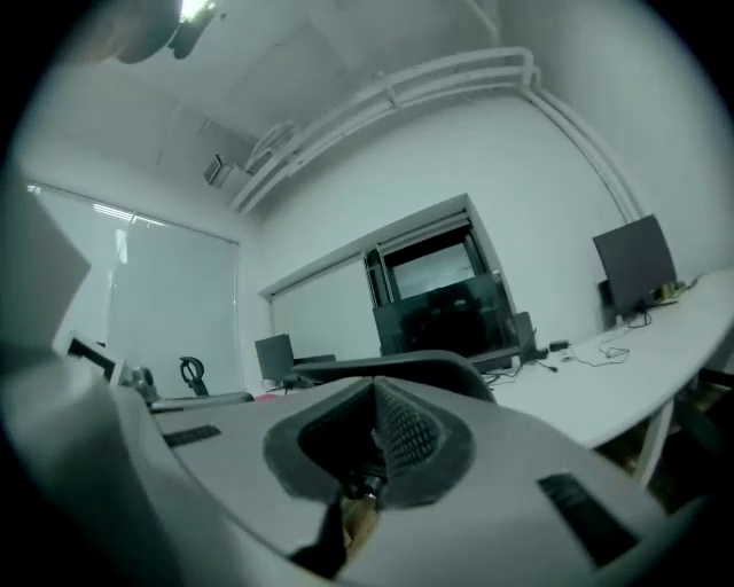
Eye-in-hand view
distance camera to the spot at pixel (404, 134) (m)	1.25
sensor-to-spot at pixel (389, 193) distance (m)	1.23
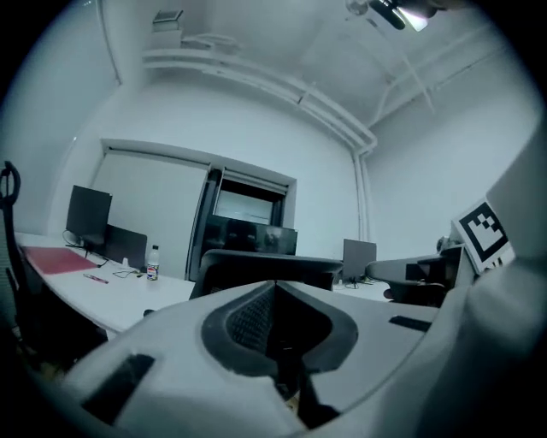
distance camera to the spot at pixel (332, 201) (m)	1.48
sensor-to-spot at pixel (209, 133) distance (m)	1.05
